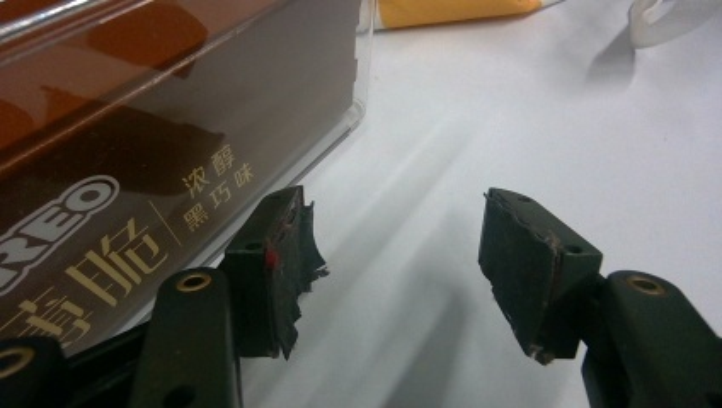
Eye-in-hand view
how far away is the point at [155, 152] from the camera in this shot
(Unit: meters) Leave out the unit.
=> 0.08
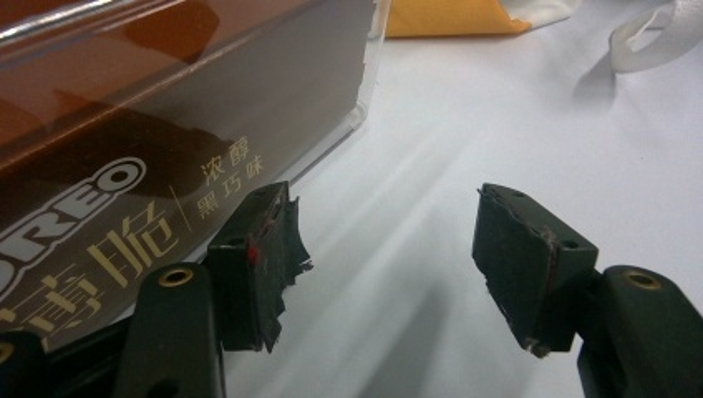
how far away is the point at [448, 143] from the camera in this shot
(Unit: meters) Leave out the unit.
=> 0.16
